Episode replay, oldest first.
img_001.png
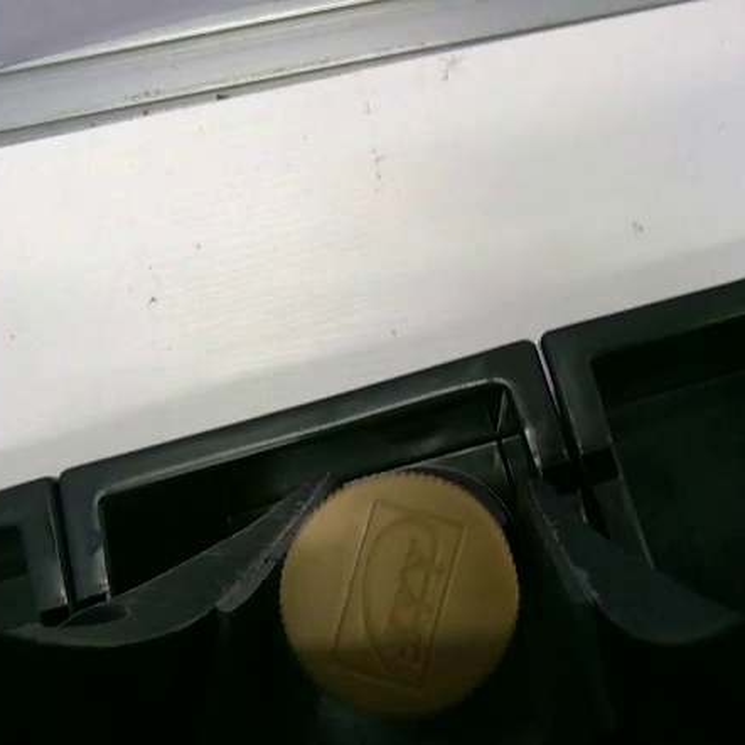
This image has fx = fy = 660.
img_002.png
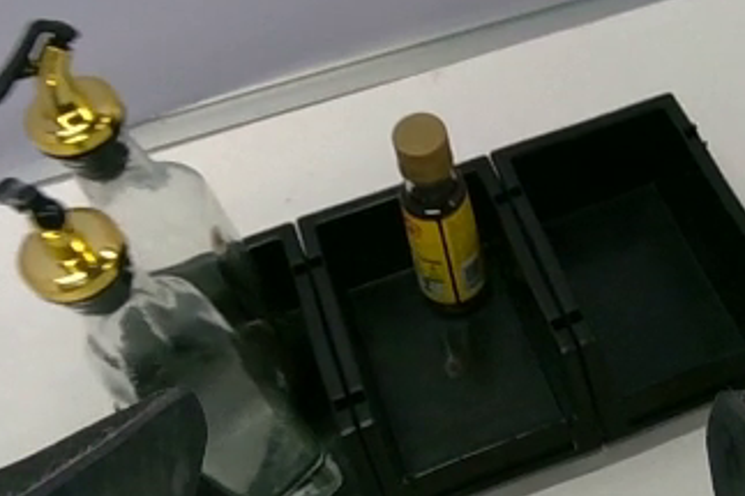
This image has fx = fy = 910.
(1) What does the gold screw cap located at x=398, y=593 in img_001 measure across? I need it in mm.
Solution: I'd say 29 mm.
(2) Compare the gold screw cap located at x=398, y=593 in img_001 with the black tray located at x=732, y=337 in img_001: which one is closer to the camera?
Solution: Should be the gold screw cap.
